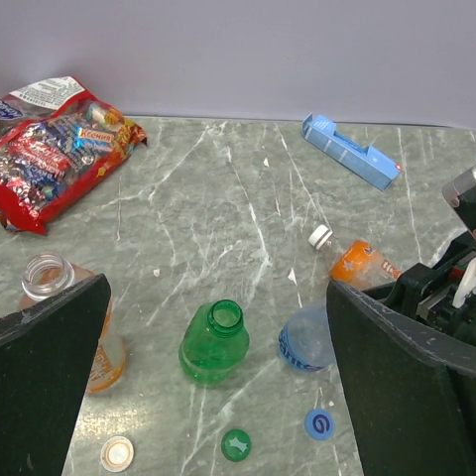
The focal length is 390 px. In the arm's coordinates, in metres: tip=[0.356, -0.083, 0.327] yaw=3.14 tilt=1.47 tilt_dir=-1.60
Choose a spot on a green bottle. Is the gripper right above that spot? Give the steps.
Green bottle: at (214, 346)
Spot straight below the gripper: (170, 417)
Offset right in the image ≈ 0.026 m
Offset up in the image ≈ 0.036 m
Image right, in the arm's axes = (cos(yaw), sin(yaw)) = (cos(3.14), sin(3.14)) = (-1.000, 0.002)
Image up, in the arm's axes = (-sin(yaw), cos(yaw)) = (-0.002, -1.000)
Move = offset right × image right + offset up × image up = 0.026 × (-1.000, 0.002) + 0.036 × (-0.002, -1.000) = (-0.026, -0.036) m
Goal = tip + move = (0.356, -0.083) + (-0.026, -0.036) = (0.330, -0.119) m
Distance to move = √((-0.026)² + (-0.036)²) = 0.044 m
Lined up (within 0.02 m)? 0.044 ≥ 0.02, so no
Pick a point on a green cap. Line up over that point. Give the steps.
Green cap: at (236, 441)
Spot straight below the gripper: (170, 417)
Offset right in the image ≈ 0.068 m
Offset up in the image ≈ -0.023 m
Image right, in the arm's axes = (cos(yaw), sin(yaw)) = (cos(3.14), sin(3.14)) = (-1.000, 0.002)
Image up, in the arm's axes = (-sin(yaw), cos(yaw)) = (-0.002, -1.000)
Move = offset right × image right + offset up × image up = 0.068 × (-1.000, 0.002) + (-0.023) × (-0.002, -1.000) = (-0.068, 0.023) m
Goal = tip + move = (0.356, -0.083) + (-0.068, 0.023) = (0.288, -0.060) m
Distance to move = √((-0.068)² + 0.023²) = 0.072 m
Lined up already (within 0.02 m)? 0.072 ≥ 0.02, so no
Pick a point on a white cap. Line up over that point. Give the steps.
White cap: at (117, 453)
Spot straight below the gripper: (170, 417)
Offset right in the image ≈ -0.049 m
Offset up in the image ≈ -0.036 m
Image right, in the arm's axes = (cos(yaw), sin(yaw)) = (cos(3.14), sin(3.14)) = (-1.000, 0.002)
Image up, in the arm's axes = (-sin(yaw), cos(yaw)) = (-0.002, -1.000)
Move = offset right × image right + offset up × image up = -0.049 × (-1.000, 0.002) + (-0.036) × (-0.002, -1.000) = (0.049, 0.036) m
Goal = tip + move = (0.356, -0.083) + (0.049, 0.036) = (0.405, -0.047) m
Distance to move = √(0.049² + 0.036²) = 0.061 m
Lined up already (within 0.02 m)? 0.061 ≥ 0.02, so no
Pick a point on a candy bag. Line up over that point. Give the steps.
Candy bag: at (31, 149)
Spot straight below the gripper: (170, 417)
Offset right in the image ≈ -0.201 m
Offset up in the image ≈ 0.285 m
Image right, in the arm's axes = (cos(yaw), sin(yaw)) = (cos(3.14), sin(3.14)) = (-1.000, 0.002)
Image up, in the arm's axes = (-sin(yaw), cos(yaw)) = (-0.002, -1.000)
Move = offset right × image right + offset up × image up = -0.201 × (-1.000, 0.002) + 0.285 × (-0.002, -1.000) = (0.200, -0.285) m
Goal = tip + move = (0.356, -0.083) + (0.200, -0.285) = (0.556, -0.368) m
Distance to move = √(0.200² + (-0.285)²) = 0.348 m
Lined up already (within 0.02 m)? 0.348 ≥ 0.02, so no
